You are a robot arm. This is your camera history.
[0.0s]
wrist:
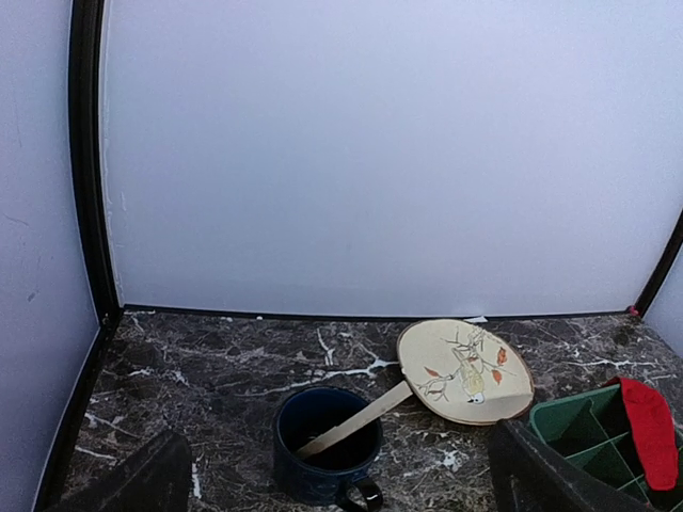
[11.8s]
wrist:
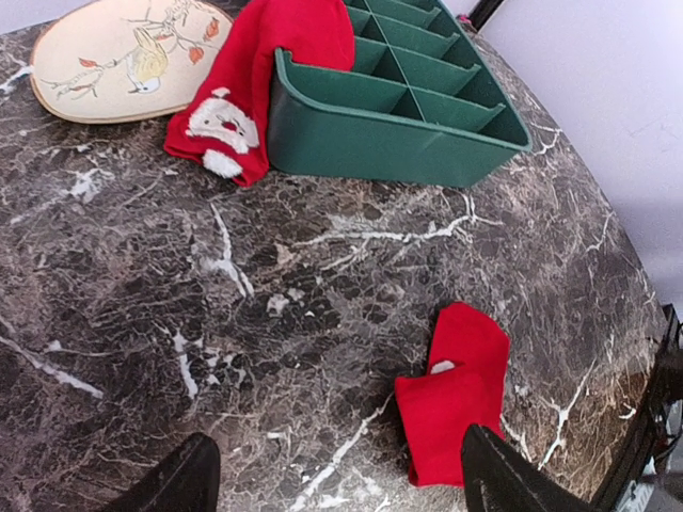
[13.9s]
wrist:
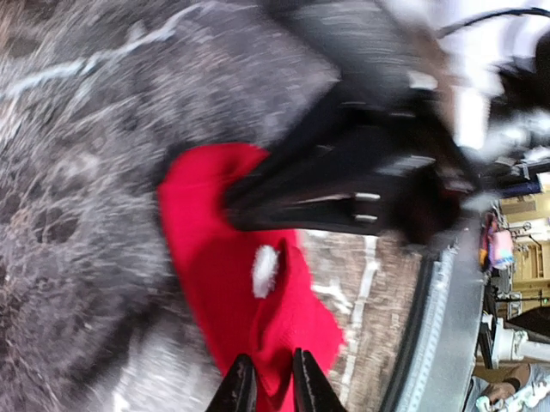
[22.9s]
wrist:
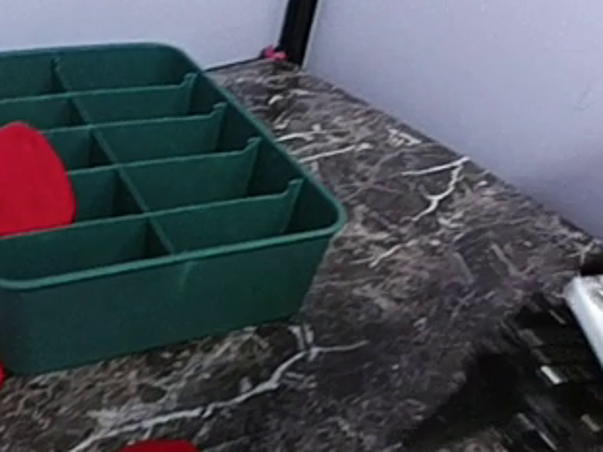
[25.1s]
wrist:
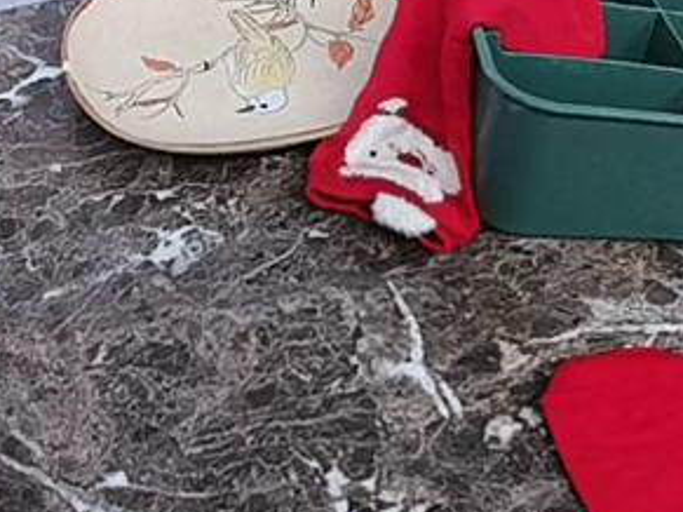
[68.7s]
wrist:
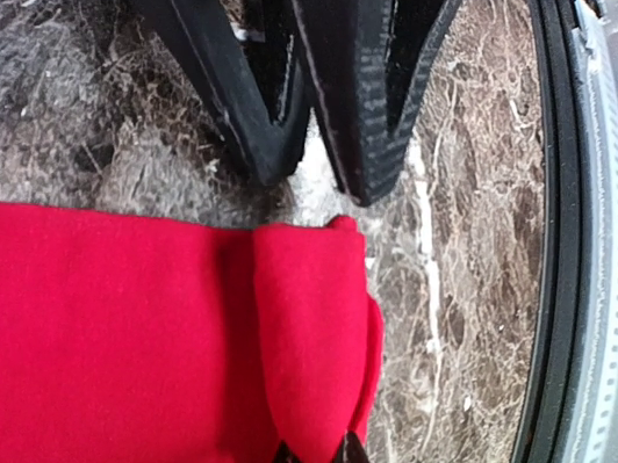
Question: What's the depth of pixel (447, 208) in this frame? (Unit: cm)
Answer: 13.6

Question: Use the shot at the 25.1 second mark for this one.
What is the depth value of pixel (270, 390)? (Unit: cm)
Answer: 30.3

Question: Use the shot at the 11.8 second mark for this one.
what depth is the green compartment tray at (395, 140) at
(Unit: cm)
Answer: 24.6

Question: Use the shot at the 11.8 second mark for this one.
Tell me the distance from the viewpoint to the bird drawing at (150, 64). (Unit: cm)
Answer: 26.1

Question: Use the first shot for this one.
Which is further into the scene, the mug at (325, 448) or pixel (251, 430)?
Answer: pixel (251, 430)

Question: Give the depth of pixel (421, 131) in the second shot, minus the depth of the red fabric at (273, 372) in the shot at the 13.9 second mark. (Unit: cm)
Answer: 14.2

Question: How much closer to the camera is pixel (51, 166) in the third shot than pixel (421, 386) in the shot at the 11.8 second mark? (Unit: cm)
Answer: 12.4

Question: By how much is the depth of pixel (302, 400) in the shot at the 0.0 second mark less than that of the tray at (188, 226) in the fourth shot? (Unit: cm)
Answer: 12.1

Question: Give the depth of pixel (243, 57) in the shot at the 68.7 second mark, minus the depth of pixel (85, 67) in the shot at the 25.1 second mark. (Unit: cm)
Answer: -32.2

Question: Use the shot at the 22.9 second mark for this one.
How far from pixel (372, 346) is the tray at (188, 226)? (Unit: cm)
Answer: 15.2

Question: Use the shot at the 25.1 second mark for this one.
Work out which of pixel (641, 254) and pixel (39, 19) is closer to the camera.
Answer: pixel (641, 254)

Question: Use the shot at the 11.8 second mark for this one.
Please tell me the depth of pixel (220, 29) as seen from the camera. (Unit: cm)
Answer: 29.6

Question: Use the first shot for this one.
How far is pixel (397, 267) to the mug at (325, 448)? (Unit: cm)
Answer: 31.3

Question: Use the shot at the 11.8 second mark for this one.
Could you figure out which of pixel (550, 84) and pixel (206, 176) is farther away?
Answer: pixel (550, 84)

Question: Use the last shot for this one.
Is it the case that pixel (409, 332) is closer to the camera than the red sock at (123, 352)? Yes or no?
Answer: no

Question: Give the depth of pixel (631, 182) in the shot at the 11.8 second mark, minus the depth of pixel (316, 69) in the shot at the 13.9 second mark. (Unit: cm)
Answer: 29.4

